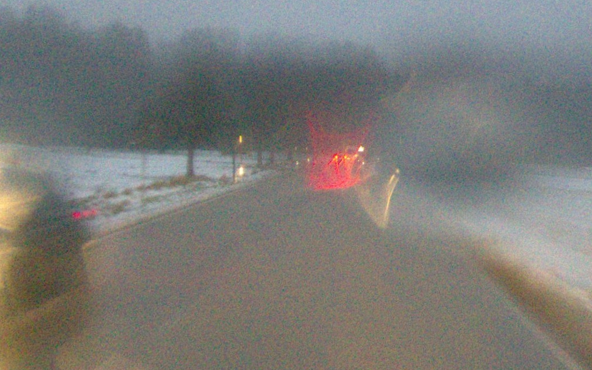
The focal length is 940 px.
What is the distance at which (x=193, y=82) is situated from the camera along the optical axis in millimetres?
53560

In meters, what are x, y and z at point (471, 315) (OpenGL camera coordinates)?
(1.71, -1.22, -9.14)

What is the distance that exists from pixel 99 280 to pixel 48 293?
5.48 ft

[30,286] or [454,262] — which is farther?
[454,262]

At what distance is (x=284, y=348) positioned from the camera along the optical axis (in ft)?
24.9

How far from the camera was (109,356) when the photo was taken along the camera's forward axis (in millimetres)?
7389

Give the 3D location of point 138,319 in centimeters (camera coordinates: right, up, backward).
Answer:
(-144, -118, -891)

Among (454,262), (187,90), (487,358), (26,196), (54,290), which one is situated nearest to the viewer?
(487,358)

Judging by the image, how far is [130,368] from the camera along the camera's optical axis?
6960 millimetres

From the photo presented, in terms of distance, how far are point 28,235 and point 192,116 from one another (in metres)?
44.4

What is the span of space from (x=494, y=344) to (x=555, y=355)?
60 centimetres

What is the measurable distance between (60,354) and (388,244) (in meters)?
9.17

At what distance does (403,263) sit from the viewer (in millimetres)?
13435

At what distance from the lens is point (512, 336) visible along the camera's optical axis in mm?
7995

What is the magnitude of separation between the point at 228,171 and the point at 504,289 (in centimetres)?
3841

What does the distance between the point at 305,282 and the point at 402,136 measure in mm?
37445

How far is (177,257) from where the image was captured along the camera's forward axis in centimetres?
1482

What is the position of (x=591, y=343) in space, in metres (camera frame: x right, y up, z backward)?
(2.43, -1.25, -7.64)

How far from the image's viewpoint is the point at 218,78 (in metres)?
54.2

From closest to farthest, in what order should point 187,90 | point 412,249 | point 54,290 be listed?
point 54,290, point 412,249, point 187,90

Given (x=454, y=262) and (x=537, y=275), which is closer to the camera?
(x=537, y=275)

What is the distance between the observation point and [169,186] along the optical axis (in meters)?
41.3

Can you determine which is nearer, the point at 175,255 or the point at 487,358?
the point at 487,358
